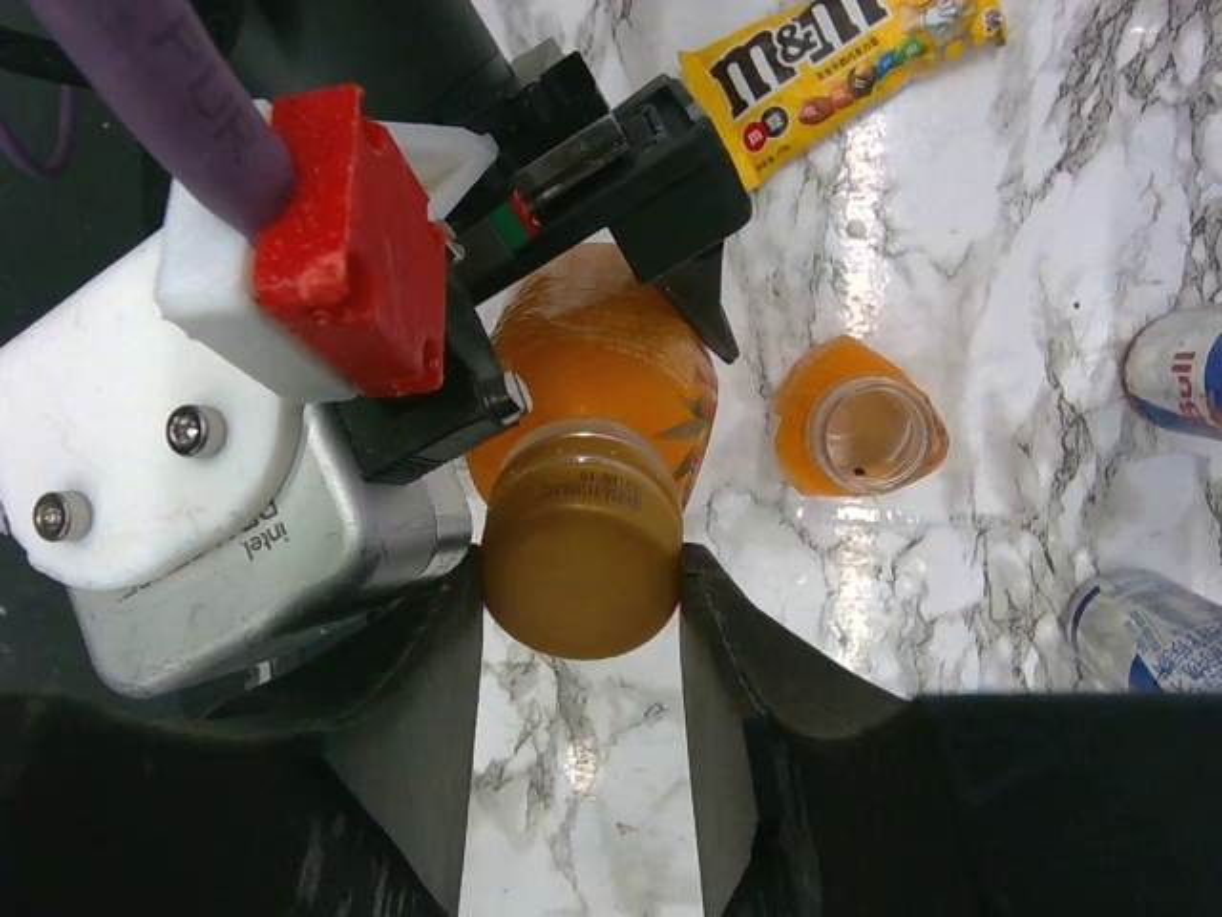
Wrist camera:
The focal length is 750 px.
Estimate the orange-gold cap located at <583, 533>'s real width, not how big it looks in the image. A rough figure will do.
36 millimetres
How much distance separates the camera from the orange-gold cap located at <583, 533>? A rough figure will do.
133 millimetres
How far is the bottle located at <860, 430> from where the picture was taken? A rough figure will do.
245 millimetres
